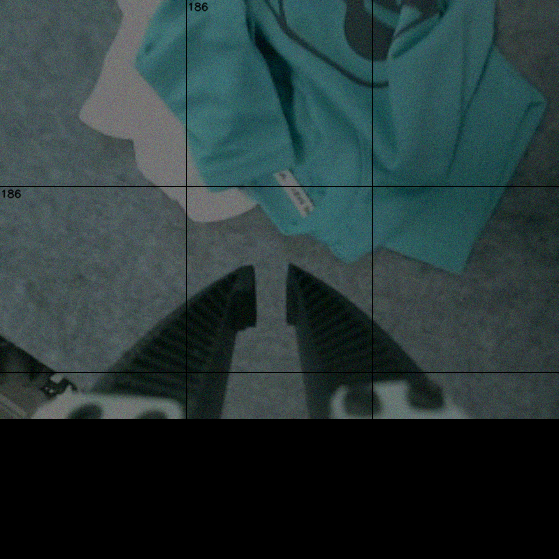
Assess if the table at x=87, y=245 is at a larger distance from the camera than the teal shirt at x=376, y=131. Yep.
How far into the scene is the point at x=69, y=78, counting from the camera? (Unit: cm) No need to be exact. 29
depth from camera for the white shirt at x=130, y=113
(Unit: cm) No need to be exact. 26
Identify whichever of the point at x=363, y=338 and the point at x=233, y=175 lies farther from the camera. point at x=233, y=175
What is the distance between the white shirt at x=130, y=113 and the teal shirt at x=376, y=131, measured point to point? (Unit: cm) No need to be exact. 16
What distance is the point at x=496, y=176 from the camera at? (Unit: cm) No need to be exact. 23
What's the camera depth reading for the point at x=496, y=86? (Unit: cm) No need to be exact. 22
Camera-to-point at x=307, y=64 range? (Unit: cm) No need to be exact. 21
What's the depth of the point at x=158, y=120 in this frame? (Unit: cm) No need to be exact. 24
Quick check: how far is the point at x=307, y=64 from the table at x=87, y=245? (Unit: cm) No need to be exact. 21
